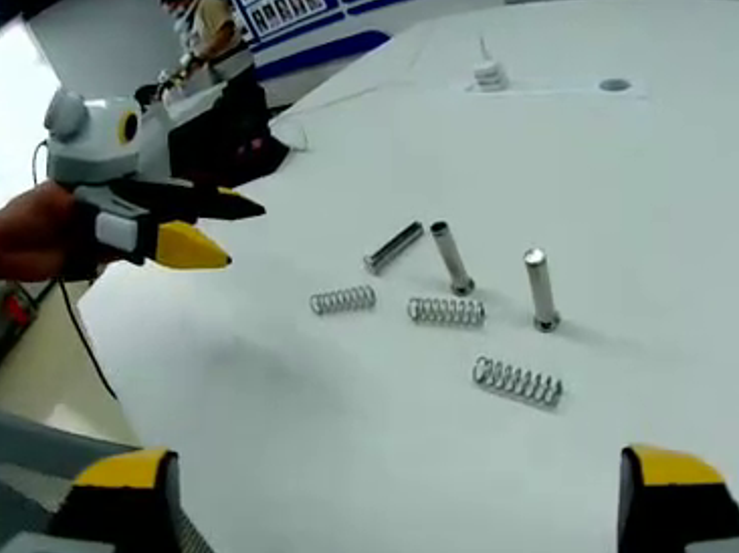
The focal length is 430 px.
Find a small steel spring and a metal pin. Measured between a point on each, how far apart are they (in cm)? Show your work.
Small steel spring: pixel (423, 309), depth ~ 28.5 cm
Metal pin: pixel (540, 279), depth ~ 21.9 cm
Gap in the image plane ~ 6.4 cm
Depth gap = 28.5 - 21.9 = 6.6 cm
Straight-line distance = sqrt(gap in the image plane**2 + depth gap**2) = sqrt(6.4**2 + 6.6**2) = 9.2 cm
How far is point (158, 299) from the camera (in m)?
0.464
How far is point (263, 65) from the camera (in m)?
3.523
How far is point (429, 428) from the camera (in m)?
0.225
